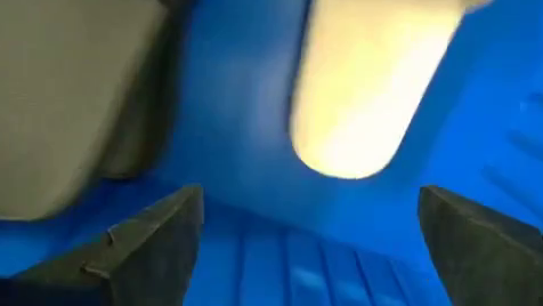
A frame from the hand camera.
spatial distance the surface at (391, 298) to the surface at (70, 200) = 0.20 m.
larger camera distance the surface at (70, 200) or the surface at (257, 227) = The surface at (257, 227).
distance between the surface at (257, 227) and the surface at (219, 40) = 0.13 m.
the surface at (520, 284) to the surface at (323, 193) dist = 0.21 m.
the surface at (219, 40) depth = 0.24 m.
